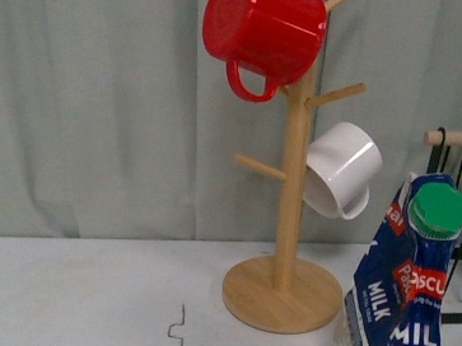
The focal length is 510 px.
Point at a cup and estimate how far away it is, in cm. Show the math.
Pixel: (264, 23)
Edge pixels: (204, 18), (314, 57)
Apparent size = √((314 − 204)² + (57 − 18)²) = 117 px
True size ≈ 8.7 cm
Depth = focal length × true size / apparent size = 510 × 8.7 / 117 = 37.9 cm
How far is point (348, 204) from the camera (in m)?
0.523
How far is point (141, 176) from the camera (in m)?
0.569
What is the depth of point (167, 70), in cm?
49.8
